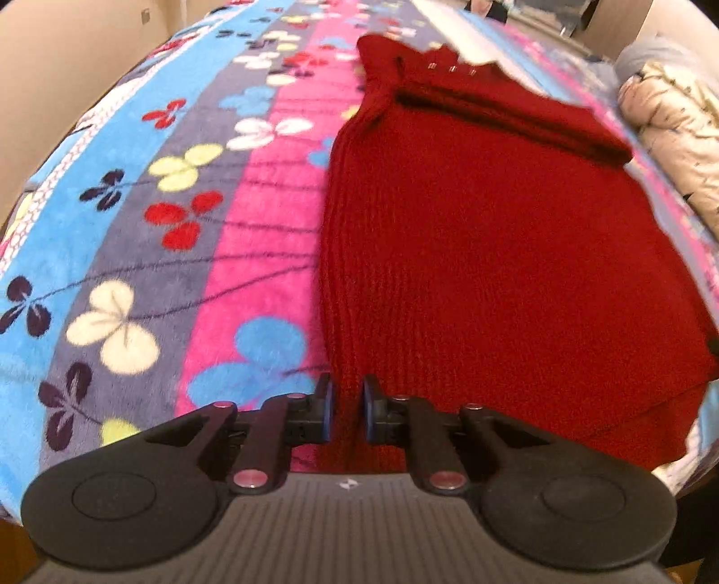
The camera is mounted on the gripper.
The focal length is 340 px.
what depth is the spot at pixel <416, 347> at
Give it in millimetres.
Approximately 188 mm.
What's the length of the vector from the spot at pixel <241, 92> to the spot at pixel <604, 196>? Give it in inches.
It comes to 18.6 in.
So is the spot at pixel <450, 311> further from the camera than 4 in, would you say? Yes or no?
Yes
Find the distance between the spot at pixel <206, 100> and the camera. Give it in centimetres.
About 31.2 cm.
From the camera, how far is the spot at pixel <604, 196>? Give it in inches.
About 12.8 in.
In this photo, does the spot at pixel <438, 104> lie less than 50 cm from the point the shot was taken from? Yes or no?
Yes
